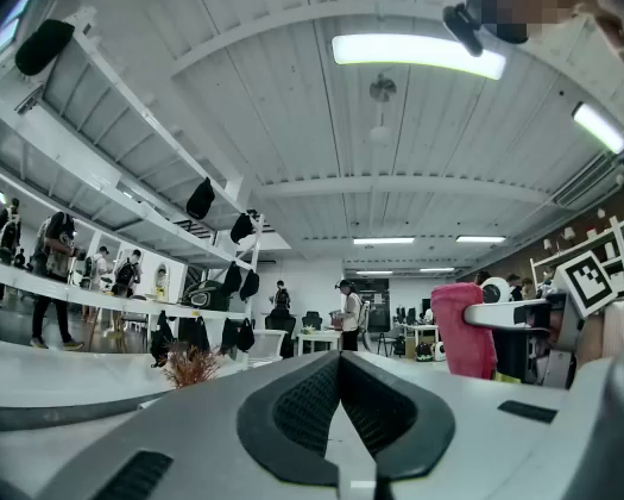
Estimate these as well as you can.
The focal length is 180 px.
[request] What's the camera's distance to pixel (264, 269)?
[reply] 5.728 meters
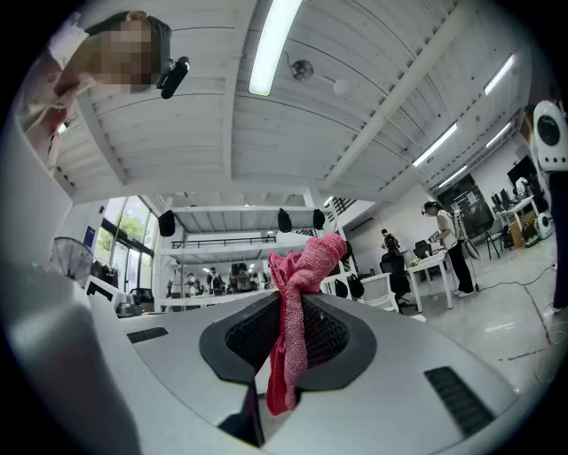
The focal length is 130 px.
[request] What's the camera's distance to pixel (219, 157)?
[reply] 1.779 meters
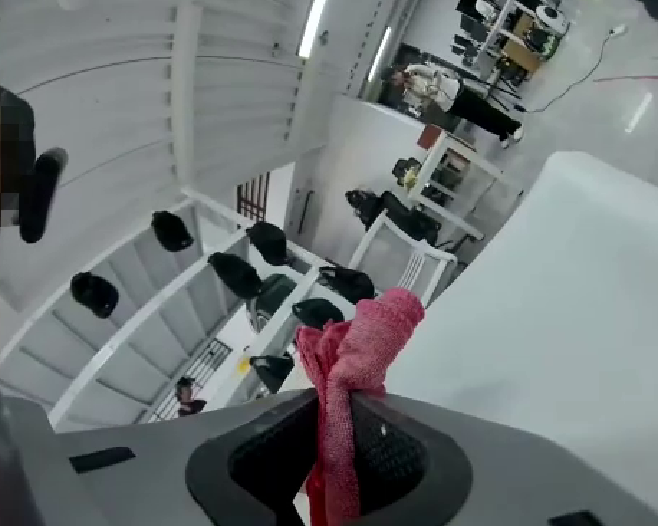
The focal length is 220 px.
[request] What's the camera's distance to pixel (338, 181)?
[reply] 4.683 meters
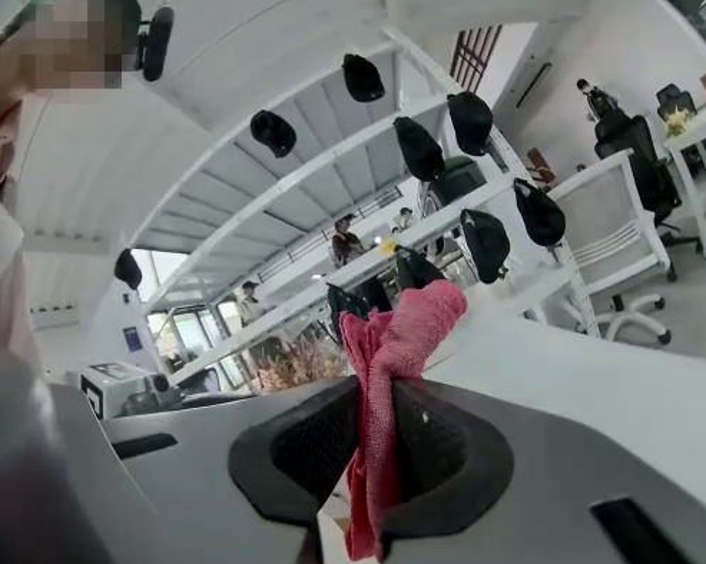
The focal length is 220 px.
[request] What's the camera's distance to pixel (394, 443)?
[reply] 0.092 meters
